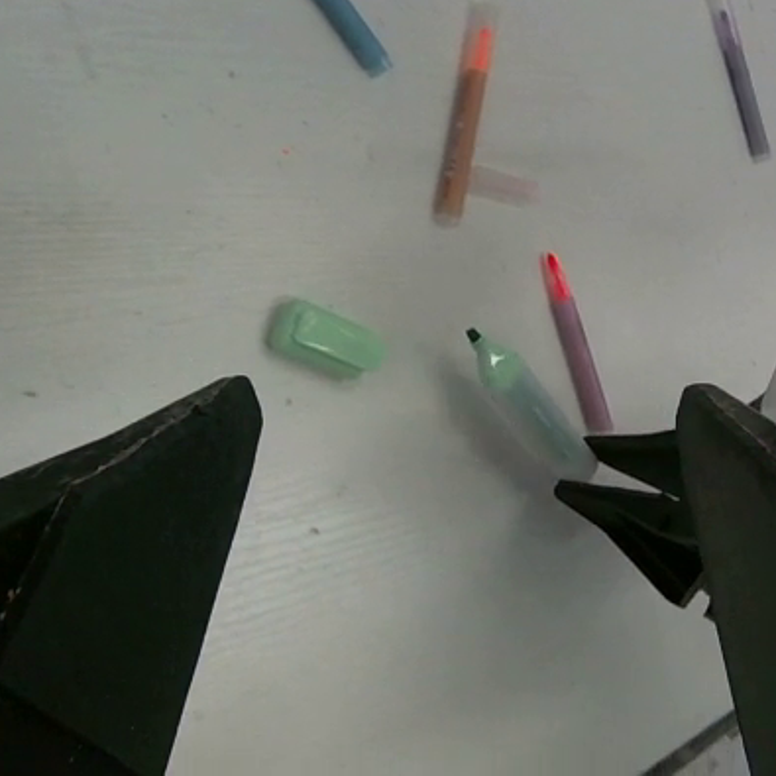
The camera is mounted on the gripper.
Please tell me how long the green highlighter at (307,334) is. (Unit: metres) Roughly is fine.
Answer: ~0.05 metres
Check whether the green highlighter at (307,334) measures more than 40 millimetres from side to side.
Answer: nope
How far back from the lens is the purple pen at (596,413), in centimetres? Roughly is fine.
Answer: ~42 centimetres
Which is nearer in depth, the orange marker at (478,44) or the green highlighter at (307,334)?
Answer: the green highlighter
